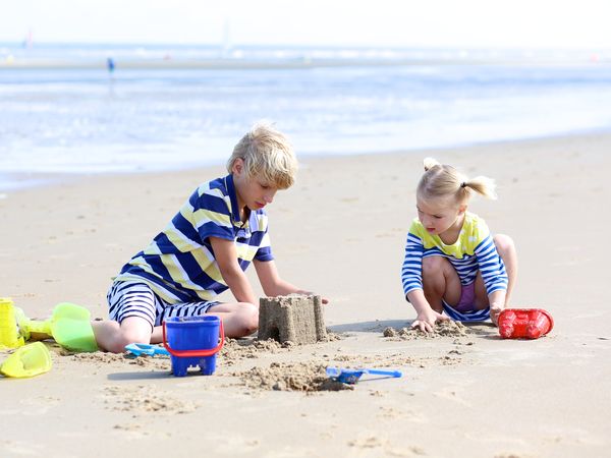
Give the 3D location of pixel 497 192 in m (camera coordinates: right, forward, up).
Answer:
(1.86, 9.35, 0.35)

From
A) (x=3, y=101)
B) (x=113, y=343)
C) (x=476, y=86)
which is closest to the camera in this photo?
(x=113, y=343)

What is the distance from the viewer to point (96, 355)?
4.17m

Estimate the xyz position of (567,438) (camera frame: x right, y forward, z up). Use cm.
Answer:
(81, 298, -65)

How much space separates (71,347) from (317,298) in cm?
113

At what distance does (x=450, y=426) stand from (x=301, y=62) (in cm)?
5588

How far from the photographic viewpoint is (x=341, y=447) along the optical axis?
2.90 m

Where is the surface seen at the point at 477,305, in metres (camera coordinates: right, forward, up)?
(0.87, 4.92, -0.39)

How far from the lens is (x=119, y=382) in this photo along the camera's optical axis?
3.69 meters

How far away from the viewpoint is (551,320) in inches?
173

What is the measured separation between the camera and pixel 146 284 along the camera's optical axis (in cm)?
466

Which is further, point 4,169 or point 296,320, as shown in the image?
point 4,169

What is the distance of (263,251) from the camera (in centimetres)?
489

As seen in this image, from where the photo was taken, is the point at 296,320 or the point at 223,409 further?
the point at 296,320

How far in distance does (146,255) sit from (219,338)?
36.8 inches

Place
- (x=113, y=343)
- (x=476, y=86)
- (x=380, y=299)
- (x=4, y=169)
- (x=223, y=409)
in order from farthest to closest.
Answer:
(x=476, y=86) > (x=4, y=169) > (x=380, y=299) > (x=113, y=343) > (x=223, y=409)

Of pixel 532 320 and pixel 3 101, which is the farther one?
pixel 3 101

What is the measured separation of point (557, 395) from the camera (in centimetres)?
343

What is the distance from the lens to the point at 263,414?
3215mm

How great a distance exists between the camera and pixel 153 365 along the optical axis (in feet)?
13.1

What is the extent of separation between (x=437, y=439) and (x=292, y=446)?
45 centimetres

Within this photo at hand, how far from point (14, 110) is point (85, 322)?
1493 cm

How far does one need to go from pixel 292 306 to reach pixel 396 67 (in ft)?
160
